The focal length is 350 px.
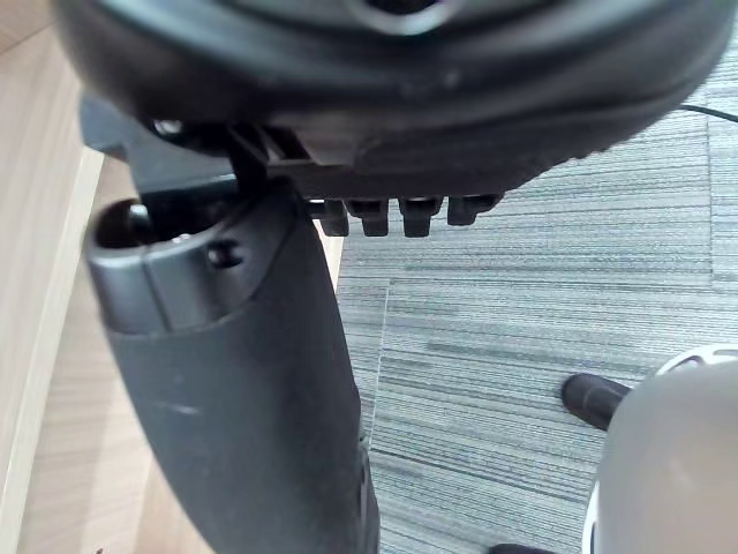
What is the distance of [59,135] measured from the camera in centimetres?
34.8

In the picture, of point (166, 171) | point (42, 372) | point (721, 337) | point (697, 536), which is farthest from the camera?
point (721, 337)

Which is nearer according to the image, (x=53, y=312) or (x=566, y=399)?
(x=53, y=312)

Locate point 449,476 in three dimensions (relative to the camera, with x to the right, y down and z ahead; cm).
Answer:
(11.8, 31.5, 56.7)

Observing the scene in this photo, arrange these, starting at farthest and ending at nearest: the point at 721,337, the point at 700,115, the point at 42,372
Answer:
the point at 700,115, the point at 721,337, the point at 42,372

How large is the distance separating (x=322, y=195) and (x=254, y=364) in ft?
0.134

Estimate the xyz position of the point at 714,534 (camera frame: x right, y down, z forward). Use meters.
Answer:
(0.122, 0.091, 0.120)

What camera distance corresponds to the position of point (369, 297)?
2.265 ft

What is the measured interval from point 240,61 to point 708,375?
21.5 cm

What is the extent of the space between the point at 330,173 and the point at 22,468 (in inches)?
15.44

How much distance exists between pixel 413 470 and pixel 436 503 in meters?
0.059

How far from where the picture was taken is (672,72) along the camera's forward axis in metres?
0.044

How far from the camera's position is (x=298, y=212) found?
0.062m

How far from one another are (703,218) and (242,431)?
0.684 m

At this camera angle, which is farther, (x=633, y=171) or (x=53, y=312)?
(x=633, y=171)

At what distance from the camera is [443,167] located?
61 millimetres

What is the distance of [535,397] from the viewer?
541mm

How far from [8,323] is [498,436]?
2.029 feet

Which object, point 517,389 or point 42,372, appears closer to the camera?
point 42,372

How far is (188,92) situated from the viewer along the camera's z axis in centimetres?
4.2

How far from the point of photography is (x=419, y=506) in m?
0.575

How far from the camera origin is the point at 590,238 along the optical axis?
0.557m

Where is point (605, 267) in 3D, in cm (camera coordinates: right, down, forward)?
(35.7, -2.5, 54.0)
